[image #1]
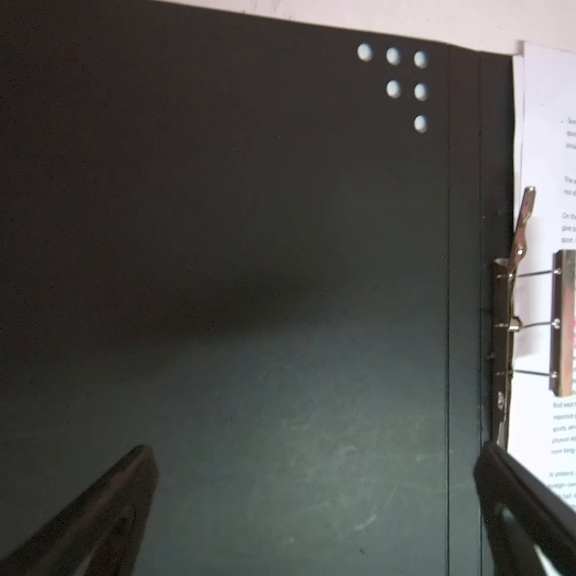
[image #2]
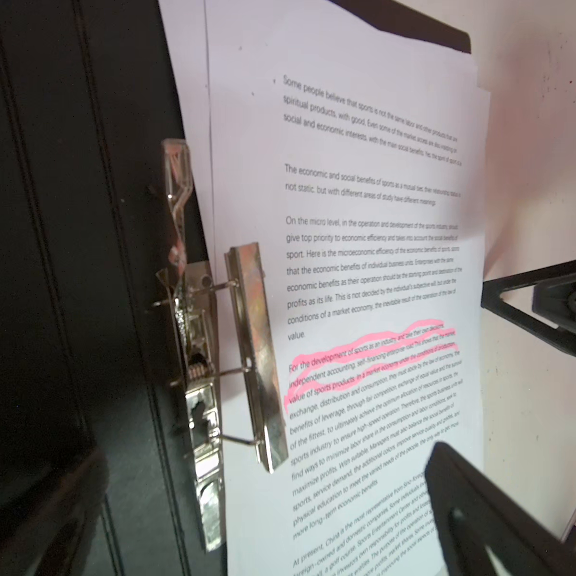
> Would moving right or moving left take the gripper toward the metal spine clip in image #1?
right
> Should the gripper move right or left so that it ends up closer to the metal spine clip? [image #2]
left
